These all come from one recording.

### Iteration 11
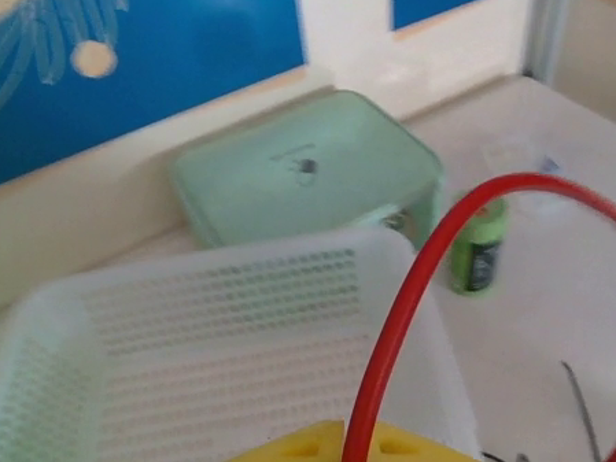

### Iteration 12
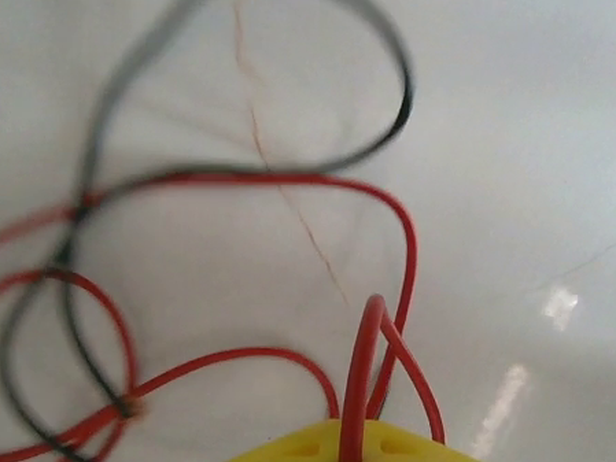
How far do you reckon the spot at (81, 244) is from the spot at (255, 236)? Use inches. 2.1
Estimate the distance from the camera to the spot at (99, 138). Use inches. 6.9
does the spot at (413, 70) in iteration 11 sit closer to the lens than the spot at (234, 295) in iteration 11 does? Nope.
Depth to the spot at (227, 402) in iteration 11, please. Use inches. 19.2
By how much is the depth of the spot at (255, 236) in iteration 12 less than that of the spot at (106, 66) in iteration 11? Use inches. 14.7
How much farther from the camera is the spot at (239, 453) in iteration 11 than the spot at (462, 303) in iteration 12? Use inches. 10.8
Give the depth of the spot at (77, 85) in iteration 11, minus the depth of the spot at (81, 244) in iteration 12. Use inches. 14.7
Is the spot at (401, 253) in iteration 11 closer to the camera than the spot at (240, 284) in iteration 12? Nope.
